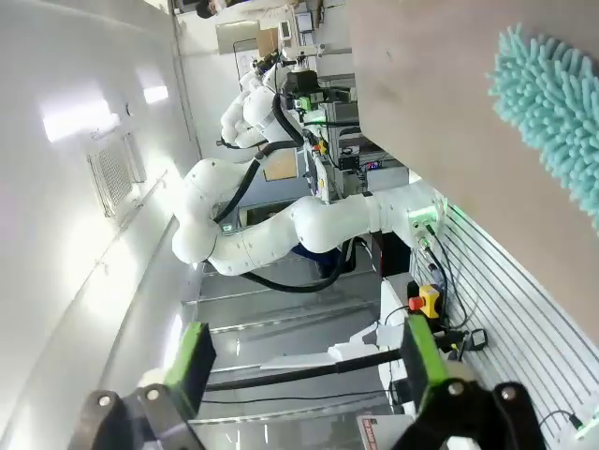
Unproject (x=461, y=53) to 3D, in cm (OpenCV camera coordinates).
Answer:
(22.8, -25.0, 38.5)

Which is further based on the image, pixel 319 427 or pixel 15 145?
pixel 319 427

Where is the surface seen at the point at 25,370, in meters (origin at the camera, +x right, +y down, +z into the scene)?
(-1.712, 0.863, 1.481)

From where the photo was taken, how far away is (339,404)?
2465 mm

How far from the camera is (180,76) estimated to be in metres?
4.283

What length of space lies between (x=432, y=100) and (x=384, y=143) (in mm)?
197

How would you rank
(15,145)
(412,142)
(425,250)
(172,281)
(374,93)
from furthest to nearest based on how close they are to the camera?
(172,281) → (15,145) → (425,250) → (374,93) → (412,142)

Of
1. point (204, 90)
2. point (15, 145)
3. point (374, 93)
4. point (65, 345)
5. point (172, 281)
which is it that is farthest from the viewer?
point (204, 90)

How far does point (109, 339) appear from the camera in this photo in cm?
236.3

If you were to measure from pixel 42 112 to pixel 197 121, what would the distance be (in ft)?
9.923

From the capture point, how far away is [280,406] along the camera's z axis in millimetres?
2536

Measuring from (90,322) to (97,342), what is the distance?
16.9 centimetres

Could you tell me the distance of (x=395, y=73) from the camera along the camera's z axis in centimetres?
57.1

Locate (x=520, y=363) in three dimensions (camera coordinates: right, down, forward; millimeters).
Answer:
(418, 244, 503)

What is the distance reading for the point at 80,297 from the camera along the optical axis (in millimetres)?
2155

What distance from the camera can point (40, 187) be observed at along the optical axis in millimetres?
1892

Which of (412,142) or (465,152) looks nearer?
(465,152)

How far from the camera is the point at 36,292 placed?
173.5 centimetres

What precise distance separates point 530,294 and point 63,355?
257.4cm

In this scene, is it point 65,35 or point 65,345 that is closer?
point 65,345

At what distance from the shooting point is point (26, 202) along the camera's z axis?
5.753 ft

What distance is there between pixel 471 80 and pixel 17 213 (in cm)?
244.9

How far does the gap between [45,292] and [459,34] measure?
2.523 meters
